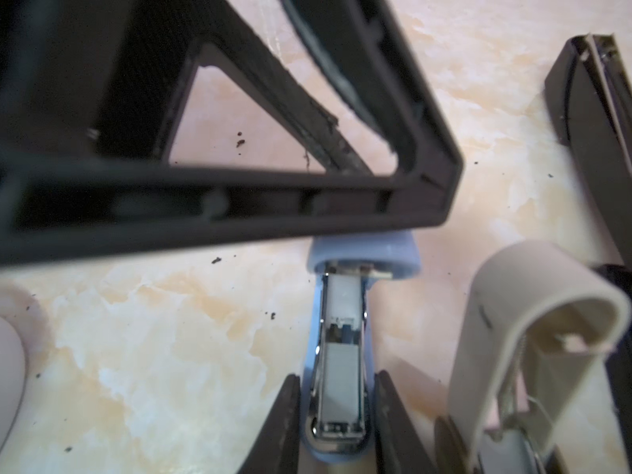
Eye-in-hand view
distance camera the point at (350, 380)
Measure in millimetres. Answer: The camera is 82 millimetres from the point at (350, 380).
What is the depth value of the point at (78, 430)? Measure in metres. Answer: That's 0.11 metres.
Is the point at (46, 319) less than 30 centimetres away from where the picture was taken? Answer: yes
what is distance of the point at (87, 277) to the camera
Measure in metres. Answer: Roughly 0.14 metres.
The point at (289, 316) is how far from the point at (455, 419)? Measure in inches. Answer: roughly 3 inches
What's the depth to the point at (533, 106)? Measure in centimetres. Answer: Its depth is about 16 centimetres.
